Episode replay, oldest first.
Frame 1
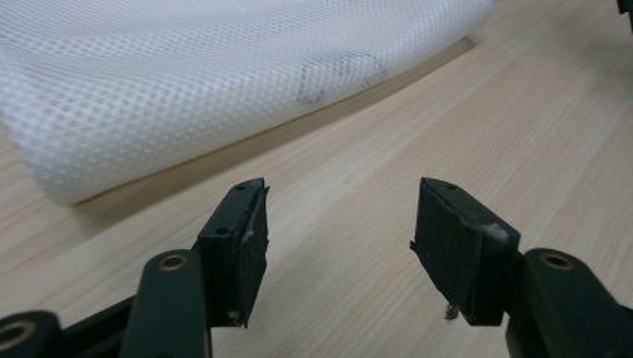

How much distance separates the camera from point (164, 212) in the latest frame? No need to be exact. Around 141 millimetres
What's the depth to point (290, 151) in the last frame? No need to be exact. Around 170 millimetres
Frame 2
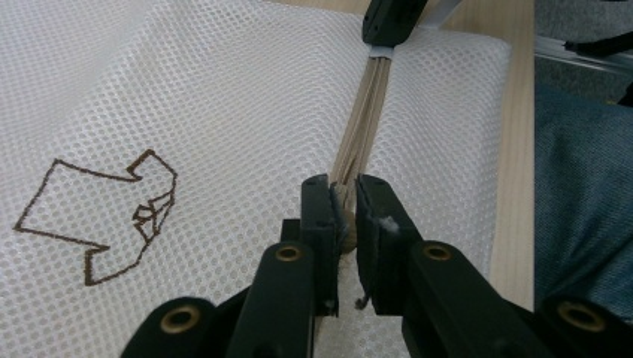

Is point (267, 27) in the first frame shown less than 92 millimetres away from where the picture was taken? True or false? False
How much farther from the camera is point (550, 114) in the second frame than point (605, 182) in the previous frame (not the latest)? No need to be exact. 41 millimetres
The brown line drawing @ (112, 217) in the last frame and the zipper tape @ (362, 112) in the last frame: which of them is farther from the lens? The zipper tape
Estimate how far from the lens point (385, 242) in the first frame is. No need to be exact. Around 148 millimetres
